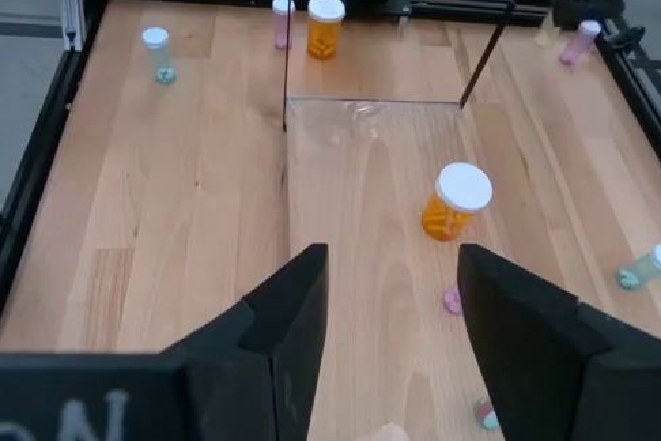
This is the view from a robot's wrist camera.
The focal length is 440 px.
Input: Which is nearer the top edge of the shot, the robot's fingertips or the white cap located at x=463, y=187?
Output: The white cap located at x=463, y=187
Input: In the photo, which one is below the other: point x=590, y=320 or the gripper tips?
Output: Point x=590, y=320
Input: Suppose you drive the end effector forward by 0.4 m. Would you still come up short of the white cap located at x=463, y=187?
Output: No
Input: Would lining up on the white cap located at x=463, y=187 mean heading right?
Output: Yes
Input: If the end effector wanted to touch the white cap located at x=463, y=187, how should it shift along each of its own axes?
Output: Right 0.085 m, then down 0.066 m, then forward 0.245 m
